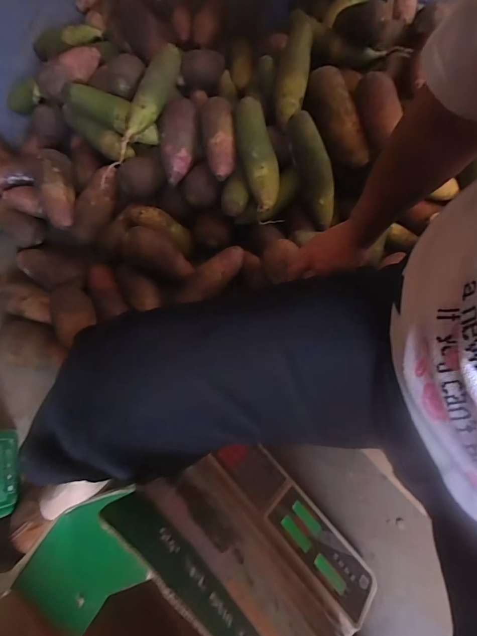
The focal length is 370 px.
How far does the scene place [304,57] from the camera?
65.3 centimetres

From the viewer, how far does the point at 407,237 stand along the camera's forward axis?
0.73m

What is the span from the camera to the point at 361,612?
531 millimetres

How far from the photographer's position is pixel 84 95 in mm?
717

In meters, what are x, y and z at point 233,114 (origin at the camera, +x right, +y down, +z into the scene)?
(-0.009, -0.374, 0.673)

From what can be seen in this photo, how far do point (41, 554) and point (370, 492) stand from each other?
53.2 cm

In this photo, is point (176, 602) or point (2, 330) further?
point (2, 330)

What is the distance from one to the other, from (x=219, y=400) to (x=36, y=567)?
203 mm

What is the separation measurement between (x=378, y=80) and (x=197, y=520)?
746mm

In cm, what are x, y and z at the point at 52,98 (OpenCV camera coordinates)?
(-39.0, -46.1, 76.6)

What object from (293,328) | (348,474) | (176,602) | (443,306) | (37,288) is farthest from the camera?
(37,288)

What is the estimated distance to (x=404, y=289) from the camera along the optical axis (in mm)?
325

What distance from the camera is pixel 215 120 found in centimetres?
66.3

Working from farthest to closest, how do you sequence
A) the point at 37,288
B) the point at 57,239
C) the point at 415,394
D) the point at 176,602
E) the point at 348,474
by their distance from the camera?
the point at 57,239, the point at 37,288, the point at 348,474, the point at 415,394, the point at 176,602

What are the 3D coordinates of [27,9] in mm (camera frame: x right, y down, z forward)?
(-589, -859, 1018)

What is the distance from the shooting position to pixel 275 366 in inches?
12.11

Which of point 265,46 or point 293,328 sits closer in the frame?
point 293,328

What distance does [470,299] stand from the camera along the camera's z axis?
8.33 inches

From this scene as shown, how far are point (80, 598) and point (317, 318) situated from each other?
0.30m

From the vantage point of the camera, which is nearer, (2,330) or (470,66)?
(470,66)

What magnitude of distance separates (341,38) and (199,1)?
0.52 m

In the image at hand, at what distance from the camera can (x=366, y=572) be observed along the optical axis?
57.2 cm

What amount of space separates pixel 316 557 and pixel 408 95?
0.81m
